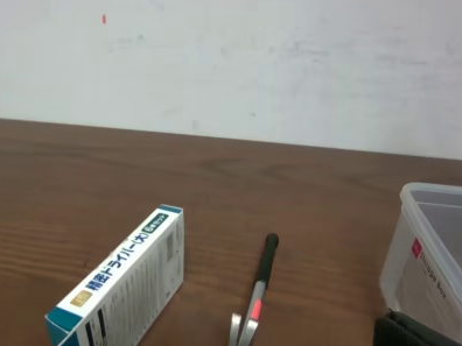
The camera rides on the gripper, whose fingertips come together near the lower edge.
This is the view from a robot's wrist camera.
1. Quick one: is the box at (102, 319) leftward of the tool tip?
yes
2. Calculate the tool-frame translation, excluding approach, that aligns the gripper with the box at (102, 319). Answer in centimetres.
left 4.9 cm; down 9.2 cm
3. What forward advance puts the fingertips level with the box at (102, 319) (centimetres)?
10.1 cm
